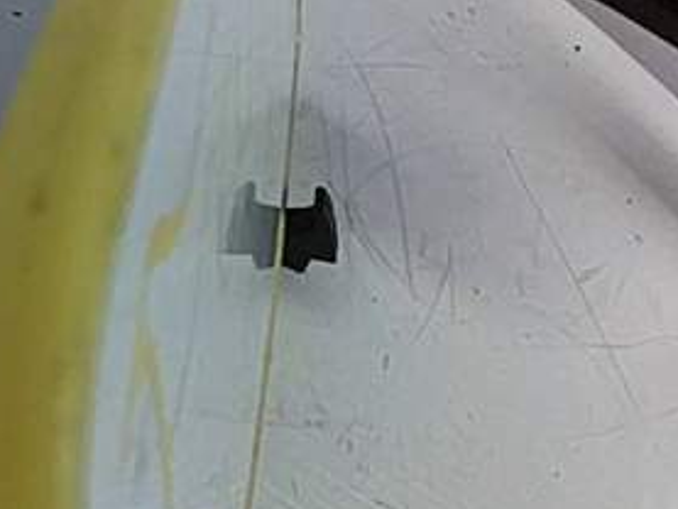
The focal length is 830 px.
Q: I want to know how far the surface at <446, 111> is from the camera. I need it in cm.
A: About 44.9 cm.
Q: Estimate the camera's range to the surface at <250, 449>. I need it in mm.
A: About 274 mm.
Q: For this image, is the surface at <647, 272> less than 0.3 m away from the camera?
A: No.
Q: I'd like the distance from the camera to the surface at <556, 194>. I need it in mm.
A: About 465 mm.
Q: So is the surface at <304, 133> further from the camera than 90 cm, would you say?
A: No.
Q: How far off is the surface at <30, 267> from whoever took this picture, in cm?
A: About 5.3 cm.
